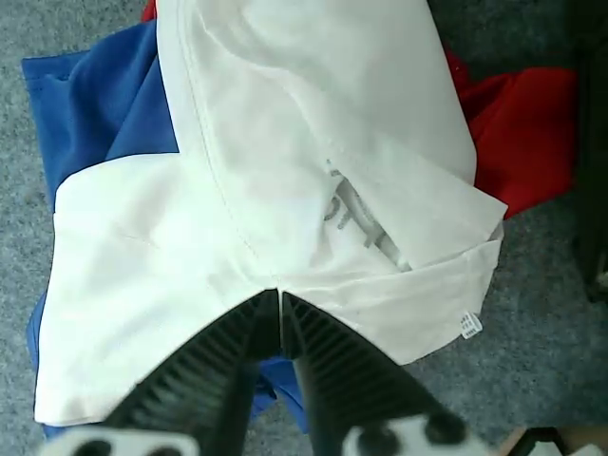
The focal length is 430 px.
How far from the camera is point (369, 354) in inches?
4.14

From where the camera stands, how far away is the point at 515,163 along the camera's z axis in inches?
7.52

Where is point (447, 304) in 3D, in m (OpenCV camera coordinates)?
(0.069, 0.036, 0.205)

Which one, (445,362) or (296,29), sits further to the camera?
(445,362)

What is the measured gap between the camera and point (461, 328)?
0.22 metres

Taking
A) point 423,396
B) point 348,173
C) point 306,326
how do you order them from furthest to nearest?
point 348,173
point 306,326
point 423,396

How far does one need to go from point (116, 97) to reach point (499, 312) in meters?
0.23

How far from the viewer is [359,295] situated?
0.628ft

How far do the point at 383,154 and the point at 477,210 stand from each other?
0.05 m

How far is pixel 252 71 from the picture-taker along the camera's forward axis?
0.615 feet

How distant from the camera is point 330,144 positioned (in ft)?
0.60

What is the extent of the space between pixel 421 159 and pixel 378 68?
42mm

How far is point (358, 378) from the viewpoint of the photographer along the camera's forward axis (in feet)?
0.32

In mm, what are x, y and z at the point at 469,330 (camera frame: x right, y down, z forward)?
(84, 51, 215)

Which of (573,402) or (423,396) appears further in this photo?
(573,402)

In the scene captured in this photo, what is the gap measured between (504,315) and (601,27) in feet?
0.48

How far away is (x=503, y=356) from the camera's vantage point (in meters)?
0.24

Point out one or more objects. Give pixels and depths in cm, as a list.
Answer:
- red shirt (522, 133): 18.9 cm
- blue shirt (105, 105): 20.6 cm
- white shirt (313, 142): 18.6 cm
